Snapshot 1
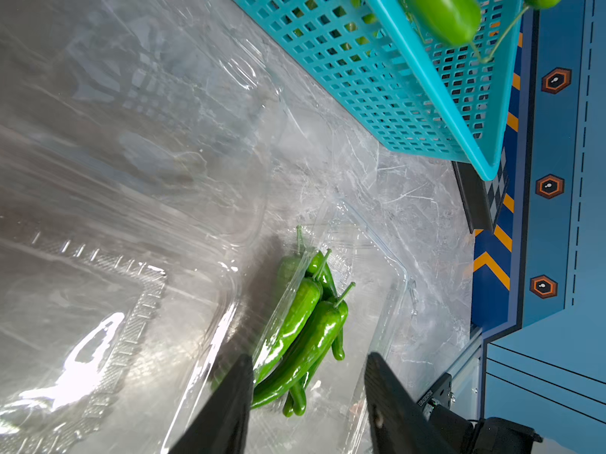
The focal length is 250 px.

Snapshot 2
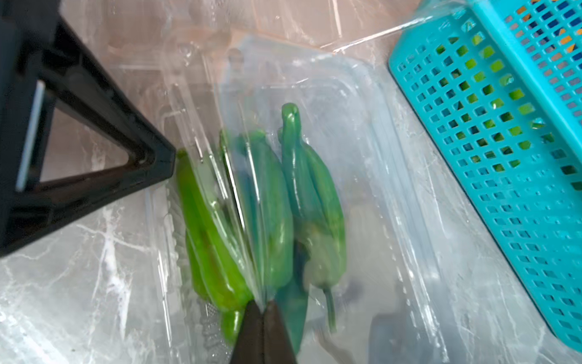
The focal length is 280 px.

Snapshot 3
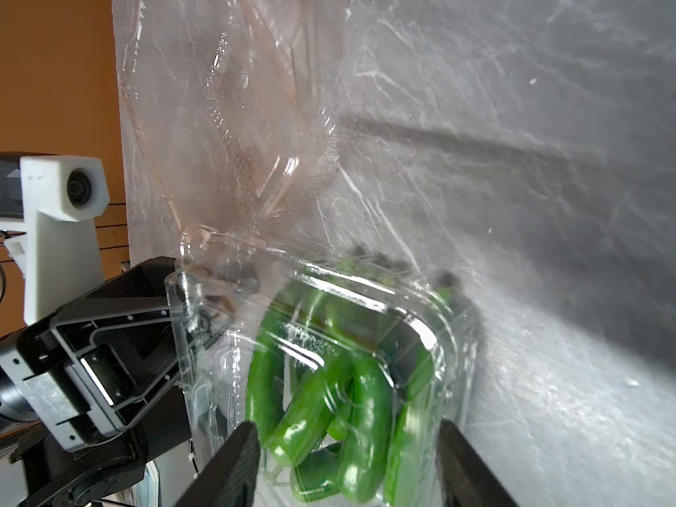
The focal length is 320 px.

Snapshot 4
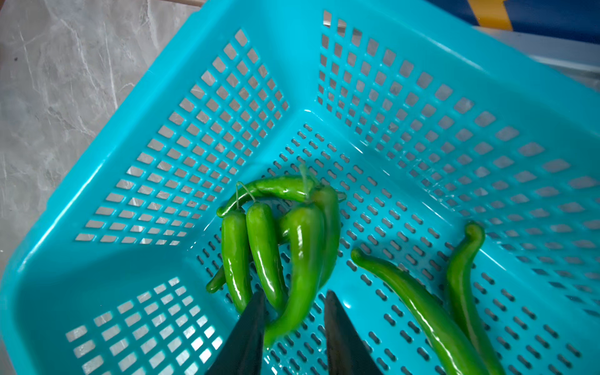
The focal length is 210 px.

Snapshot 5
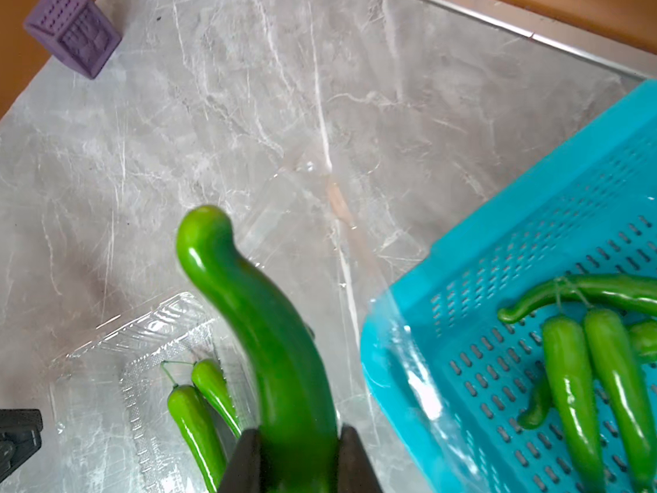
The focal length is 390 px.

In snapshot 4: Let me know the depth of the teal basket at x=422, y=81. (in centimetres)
11.1
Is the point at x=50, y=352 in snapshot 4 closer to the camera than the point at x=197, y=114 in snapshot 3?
Yes.
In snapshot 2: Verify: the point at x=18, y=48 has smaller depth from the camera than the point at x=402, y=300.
Yes.
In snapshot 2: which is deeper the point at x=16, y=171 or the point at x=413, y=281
point at x=413, y=281
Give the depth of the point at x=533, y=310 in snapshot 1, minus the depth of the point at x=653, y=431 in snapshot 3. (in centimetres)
42.6
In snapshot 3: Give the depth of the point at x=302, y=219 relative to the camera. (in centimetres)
21.4
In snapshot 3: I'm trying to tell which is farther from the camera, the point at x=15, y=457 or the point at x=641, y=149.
point at x=15, y=457
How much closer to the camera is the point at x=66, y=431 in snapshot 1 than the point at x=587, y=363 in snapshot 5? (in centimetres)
10.4
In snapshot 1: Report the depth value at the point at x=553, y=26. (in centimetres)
49.0
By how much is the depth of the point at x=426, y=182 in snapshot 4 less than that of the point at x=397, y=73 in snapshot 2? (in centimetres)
11.6
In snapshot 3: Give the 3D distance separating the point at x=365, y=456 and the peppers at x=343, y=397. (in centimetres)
2.4
